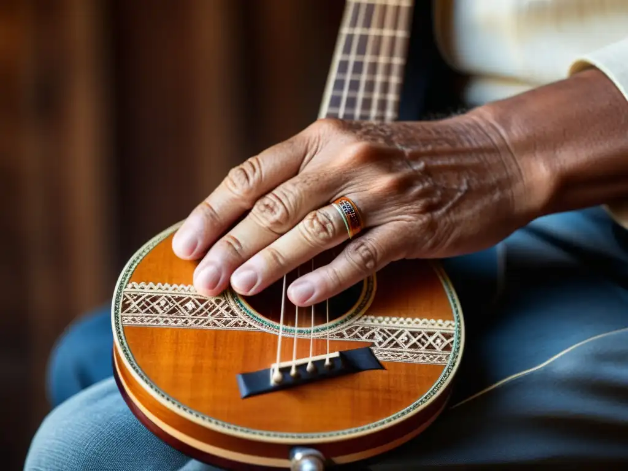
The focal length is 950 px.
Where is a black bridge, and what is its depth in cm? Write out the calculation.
Location: (305, 375)
Opposite edges: (238, 387), (375, 357)
Span in pixels = sqrt((375 - 238)**2 + (387 - 357)**2) = 140 px
Real span ~ 6.9 cm
Distance = focal length * real span / span in pixels = 950 * 6.9 / 140 = 46.8 cm
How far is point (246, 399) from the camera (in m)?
0.451
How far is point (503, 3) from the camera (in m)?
0.640
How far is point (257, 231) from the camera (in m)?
0.511
